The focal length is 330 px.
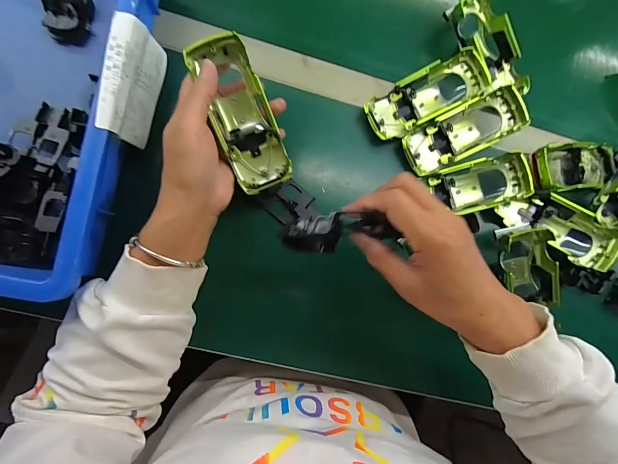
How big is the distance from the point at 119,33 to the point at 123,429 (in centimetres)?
32.5

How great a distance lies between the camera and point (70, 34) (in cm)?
32.8

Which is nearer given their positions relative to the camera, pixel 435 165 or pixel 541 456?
pixel 541 456

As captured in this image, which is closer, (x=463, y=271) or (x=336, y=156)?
(x=463, y=271)

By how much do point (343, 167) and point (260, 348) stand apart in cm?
22.7

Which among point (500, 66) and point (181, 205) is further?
point (500, 66)

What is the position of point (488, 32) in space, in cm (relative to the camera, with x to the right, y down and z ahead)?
(21.9, -24.4, 39.9)

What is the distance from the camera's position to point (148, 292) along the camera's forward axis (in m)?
0.26

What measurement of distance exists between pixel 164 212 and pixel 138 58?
146 millimetres

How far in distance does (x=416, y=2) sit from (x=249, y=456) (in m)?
0.52

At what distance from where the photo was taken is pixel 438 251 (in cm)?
22.8

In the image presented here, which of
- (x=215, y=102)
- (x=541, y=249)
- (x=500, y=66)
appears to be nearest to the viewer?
(x=215, y=102)

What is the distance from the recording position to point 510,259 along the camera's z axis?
14.90 inches

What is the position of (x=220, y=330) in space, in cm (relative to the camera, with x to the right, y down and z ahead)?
(-9.5, 10.7, 35.2)

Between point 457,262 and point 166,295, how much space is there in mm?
227

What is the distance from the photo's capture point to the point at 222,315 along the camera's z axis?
356 millimetres

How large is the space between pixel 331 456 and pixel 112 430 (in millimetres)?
171

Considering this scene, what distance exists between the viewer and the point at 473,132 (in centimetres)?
38.5

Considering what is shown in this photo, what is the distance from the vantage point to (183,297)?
0.29 meters

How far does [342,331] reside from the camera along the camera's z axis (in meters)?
0.39

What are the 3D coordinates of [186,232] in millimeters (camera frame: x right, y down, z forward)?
(-98, 1, 261)

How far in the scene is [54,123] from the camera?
0.31m

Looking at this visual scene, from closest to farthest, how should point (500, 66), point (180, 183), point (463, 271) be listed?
point (463, 271), point (180, 183), point (500, 66)
